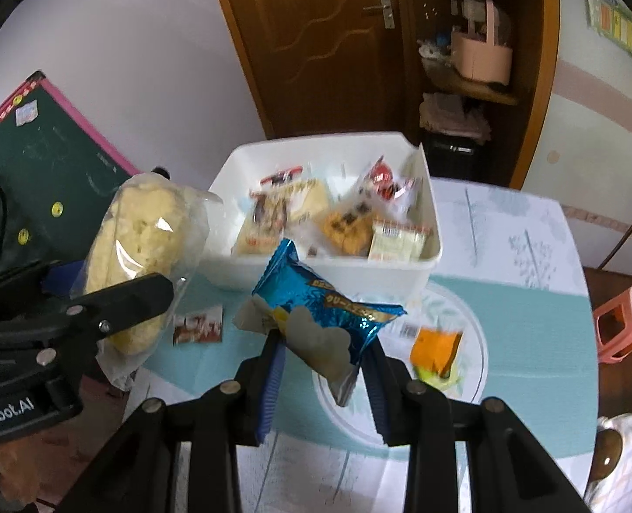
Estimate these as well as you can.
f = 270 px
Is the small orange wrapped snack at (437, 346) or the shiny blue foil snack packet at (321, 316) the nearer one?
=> the shiny blue foil snack packet
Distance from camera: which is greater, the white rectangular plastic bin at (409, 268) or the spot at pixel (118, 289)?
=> the white rectangular plastic bin at (409, 268)
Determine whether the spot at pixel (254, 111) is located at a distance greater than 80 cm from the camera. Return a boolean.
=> true
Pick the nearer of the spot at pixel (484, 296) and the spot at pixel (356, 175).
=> the spot at pixel (484, 296)
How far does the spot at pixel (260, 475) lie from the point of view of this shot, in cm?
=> 21.6 cm
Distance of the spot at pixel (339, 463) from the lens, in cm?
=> 21.4 cm
